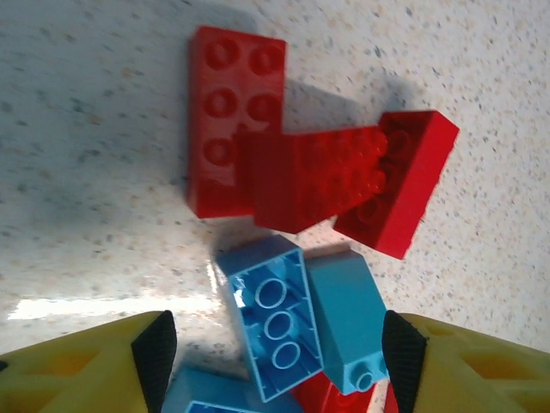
- If this photo were mirrored horizontally, which would appear on the right, the studs-up brick at (235, 68) or the light blue brick at (348, 305)?
= the studs-up brick
- In image pixels, stepping by dx = x of the studs-up brick at (235, 68) minus x of the light blue brick at (348, 305) moves you which way, left or right?
= left
- With pixel rows counted downward from the top edge, which has the larger row number, the studs-up brick at (235, 68) or the light blue brick at (348, 305)?
= the light blue brick
- In standard image coordinates, where y grows downward, which of the light blue brick at (348, 305) or the studs-up brick at (235, 68) has the larger y value?
= the light blue brick
